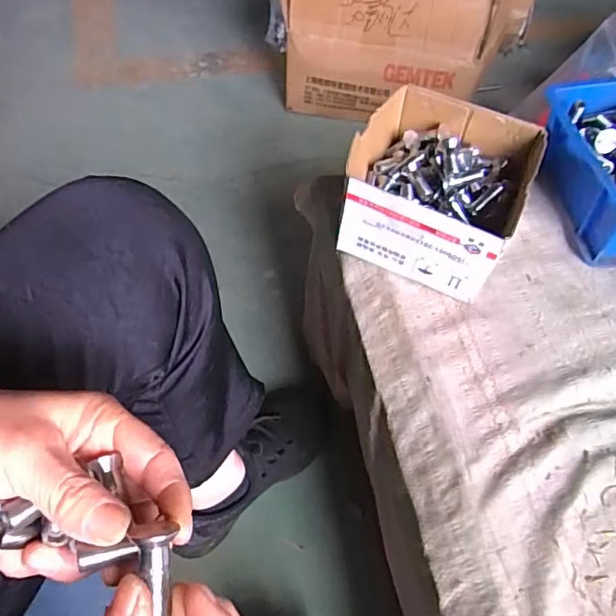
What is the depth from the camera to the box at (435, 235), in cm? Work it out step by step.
Edge pixels: (463, 100), (400, 276)
Physical span across the line of sight ≈ 16.4 cm
Apparent span = √((463 - 400)² + (276 - 100)²) = 187 px
Focal length ≈ 540 px
Distance from the camera = focal length × physical span / apparent span = 540 × 16.4 / 187 = 47.4 cm
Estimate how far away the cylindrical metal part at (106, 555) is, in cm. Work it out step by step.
Edge pixels: (76, 557), (139, 551)
Physical span across the line of sight ≈ 2.5 cm
Apparent span = √((139 - 76)² + (557 - 551)²) = 63 px
Distance from the camera = focal length × physical span / apparent span = 540 × 2.5 / 63 = 21.4 cm
